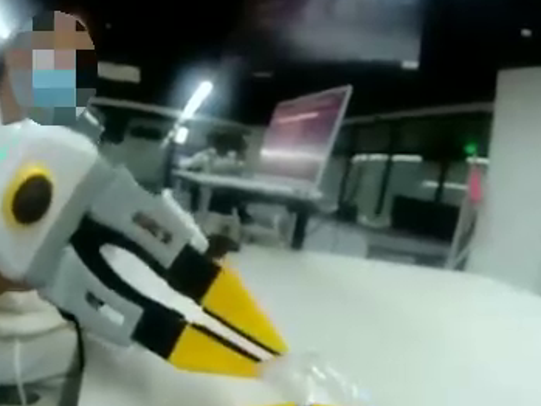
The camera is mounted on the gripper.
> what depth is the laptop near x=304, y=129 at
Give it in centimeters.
approximately 82.0cm
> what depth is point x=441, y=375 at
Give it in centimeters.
approximately 24.7cm
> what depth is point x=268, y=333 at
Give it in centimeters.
approximately 13.5cm
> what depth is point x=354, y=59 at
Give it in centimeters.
approximately 70.2cm
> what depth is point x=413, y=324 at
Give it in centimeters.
approximately 39.1cm
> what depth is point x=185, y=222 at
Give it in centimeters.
approximately 15.0cm
